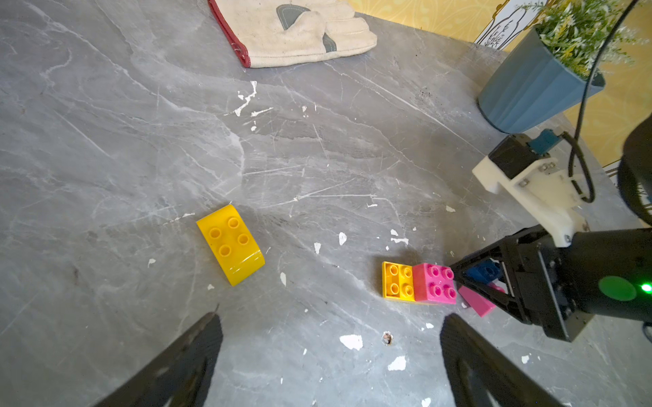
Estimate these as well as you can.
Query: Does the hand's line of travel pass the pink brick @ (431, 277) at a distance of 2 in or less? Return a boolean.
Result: false
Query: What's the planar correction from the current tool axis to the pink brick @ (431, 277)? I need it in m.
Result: To line the gripper up with the pink brick @ (431, 277) in its own frame, it should move 0.096 m right and 0.070 m down.
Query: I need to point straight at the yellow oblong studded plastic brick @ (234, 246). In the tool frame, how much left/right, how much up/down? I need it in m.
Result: Move the gripper 0.078 m left and 0.032 m down.
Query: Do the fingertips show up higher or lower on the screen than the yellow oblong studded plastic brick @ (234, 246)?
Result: In the camera image, the fingertips appear lower than the yellow oblong studded plastic brick @ (234, 246).
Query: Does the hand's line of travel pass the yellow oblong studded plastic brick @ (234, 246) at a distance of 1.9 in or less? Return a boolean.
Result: false
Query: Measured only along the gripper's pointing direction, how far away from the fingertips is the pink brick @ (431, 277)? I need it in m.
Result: I'd say 0.095 m.
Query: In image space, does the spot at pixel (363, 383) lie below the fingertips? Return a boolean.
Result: True.
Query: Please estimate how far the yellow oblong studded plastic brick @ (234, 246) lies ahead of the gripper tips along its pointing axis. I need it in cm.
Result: 9.0 cm ahead.
